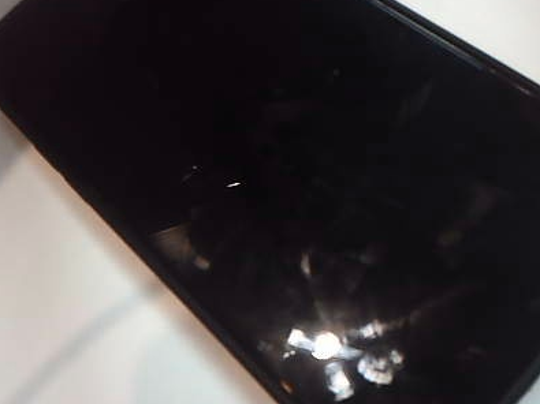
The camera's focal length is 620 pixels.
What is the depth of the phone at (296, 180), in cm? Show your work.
Real size ≈ 8.2 cm
Opposite edges: (178, 296), (447, 34)
Size in pixels = √((447 - 178)² + (296 - 34)²) = 376 px
Depth = focal length · real size / size in pixels = 620 · 8.2 / 376 = 13.5 cm
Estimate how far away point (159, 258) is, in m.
0.135
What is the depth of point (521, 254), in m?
0.118
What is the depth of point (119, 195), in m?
0.144
